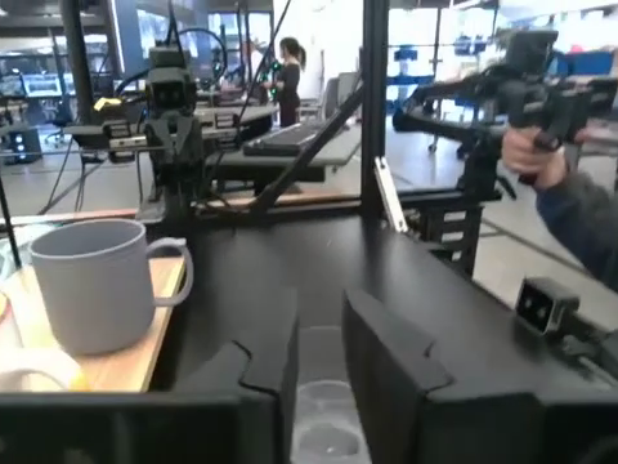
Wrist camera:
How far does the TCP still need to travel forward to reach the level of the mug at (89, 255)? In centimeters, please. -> Roughly 18.1 centimetres.
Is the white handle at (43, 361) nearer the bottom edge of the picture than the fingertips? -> Yes.
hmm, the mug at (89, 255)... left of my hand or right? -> Left.
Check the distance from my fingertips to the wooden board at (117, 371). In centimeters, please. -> Roughly 26.4 centimetres.
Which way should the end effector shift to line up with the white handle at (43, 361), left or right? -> Left.
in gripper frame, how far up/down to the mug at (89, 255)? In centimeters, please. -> 6.1 centimetres down.
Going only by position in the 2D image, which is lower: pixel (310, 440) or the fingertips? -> Pixel (310, 440).
